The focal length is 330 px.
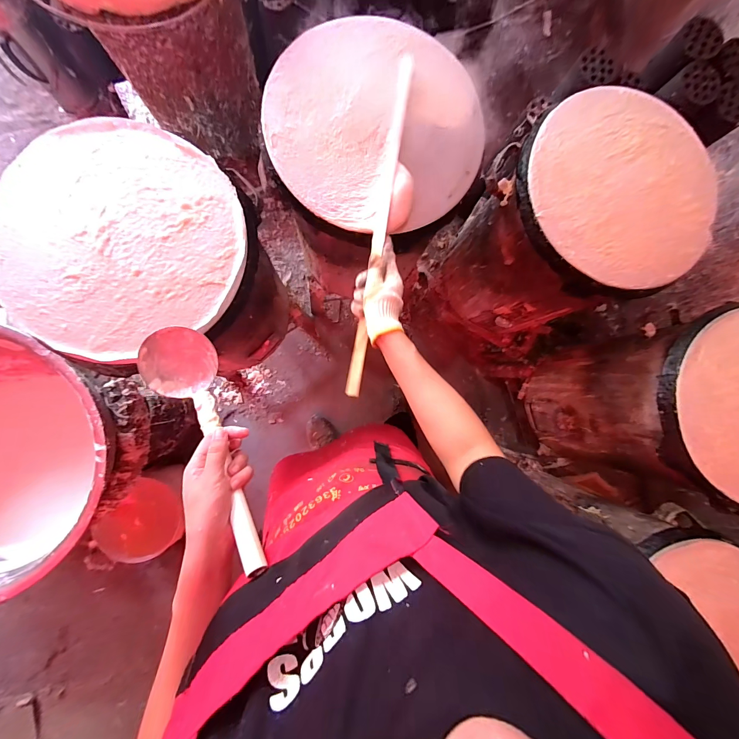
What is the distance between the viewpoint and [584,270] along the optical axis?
0.597 metres

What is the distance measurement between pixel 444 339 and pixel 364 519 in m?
1.327

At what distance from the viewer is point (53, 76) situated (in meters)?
1.268

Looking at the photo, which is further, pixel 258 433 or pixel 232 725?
pixel 258 433

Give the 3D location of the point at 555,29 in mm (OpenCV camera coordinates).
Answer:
(841, -1538, 1494)

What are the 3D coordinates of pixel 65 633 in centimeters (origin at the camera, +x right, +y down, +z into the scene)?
(-117.4, 102.0, 127.7)

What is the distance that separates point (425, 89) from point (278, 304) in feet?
1.802

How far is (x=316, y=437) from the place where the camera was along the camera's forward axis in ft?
4.381

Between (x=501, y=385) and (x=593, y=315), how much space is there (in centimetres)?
62.4

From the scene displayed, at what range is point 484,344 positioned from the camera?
1.431 meters

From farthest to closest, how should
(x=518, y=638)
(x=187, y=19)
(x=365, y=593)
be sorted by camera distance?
(x=187, y=19) > (x=365, y=593) > (x=518, y=638)

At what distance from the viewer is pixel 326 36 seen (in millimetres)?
552

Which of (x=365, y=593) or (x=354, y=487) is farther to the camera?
(x=354, y=487)

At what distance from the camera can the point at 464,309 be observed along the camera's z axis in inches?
41.26

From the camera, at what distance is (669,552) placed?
0.600 meters

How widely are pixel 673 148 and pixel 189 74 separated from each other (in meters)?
0.963

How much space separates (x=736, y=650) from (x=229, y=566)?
97.3 centimetres

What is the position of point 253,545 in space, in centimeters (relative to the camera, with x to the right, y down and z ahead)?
(-11.4, 17.3, 32.5)

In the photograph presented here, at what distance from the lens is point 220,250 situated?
53.3 cm

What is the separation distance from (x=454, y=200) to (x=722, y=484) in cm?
73.0

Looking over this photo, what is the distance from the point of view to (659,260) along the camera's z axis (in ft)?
2.009

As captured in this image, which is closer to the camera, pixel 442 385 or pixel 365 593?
pixel 365 593

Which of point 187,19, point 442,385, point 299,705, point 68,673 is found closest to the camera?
point 299,705
